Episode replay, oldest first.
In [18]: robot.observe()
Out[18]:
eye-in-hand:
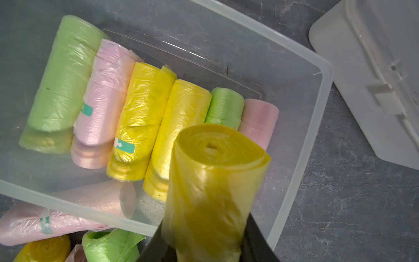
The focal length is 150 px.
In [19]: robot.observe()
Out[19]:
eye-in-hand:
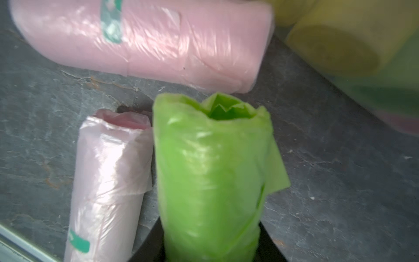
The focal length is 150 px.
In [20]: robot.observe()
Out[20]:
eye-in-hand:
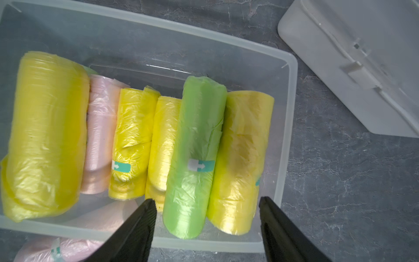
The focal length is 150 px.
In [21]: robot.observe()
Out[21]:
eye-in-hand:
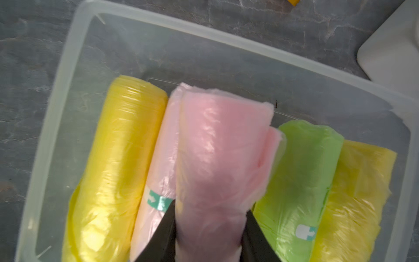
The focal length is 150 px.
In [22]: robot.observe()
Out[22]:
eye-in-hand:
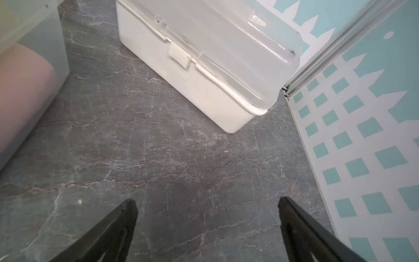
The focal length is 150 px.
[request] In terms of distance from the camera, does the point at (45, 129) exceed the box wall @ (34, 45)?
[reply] Yes.
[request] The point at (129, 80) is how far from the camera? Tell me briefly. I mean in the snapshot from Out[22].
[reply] The point at (129, 80) is at a depth of 22.2 centimetres.
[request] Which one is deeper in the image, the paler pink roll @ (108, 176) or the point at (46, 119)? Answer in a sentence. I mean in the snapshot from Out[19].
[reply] Of the point at (46, 119) and the paler pink roll @ (108, 176), the one sitting further away is the point at (46, 119).
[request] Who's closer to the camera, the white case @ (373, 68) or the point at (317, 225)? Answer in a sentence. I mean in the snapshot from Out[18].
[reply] When the white case @ (373, 68) and the point at (317, 225) are compared by distance to the camera, the closer is the white case @ (373, 68).
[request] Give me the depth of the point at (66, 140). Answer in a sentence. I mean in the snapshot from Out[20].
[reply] By my estimate, the point at (66, 140) is 14.8 centimetres from the camera.
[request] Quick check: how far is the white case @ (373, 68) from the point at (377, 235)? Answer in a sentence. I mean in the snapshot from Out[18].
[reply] The white case @ (373, 68) and the point at (377, 235) are 29.4 centimetres apart.
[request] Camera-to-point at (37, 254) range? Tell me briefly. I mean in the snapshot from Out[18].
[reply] The point at (37, 254) is at a depth of 17.5 centimetres.
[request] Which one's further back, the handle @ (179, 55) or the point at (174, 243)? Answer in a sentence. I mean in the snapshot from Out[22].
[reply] Depth comparison of the handle @ (179, 55) and the point at (174, 243): the farther is the handle @ (179, 55).
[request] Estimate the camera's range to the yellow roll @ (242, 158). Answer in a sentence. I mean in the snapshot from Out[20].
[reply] The distance between the lens and the yellow roll @ (242, 158) is 14.3 centimetres.
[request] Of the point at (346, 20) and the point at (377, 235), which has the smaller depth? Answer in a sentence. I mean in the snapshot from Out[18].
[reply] In the depth comparison of the point at (346, 20) and the point at (377, 235), the closer one is the point at (346, 20).
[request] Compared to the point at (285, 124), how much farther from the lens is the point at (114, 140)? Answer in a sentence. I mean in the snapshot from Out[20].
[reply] The depth gap between the point at (285, 124) and the farther point at (114, 140) is 2.7 centimetres.
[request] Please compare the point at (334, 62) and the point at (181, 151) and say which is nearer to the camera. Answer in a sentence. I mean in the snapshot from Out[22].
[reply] Between the point at (181, 151) and the point at (334, 62), the nearer to the camera turns out to be the point at (181, 151).
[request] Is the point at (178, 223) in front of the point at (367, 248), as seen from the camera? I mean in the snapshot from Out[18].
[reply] Yes.
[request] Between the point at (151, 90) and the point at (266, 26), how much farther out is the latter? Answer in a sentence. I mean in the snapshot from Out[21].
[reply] The range offset of the point at (266, 26) beyond the point at (151, 90) is 9.8 centimetres.
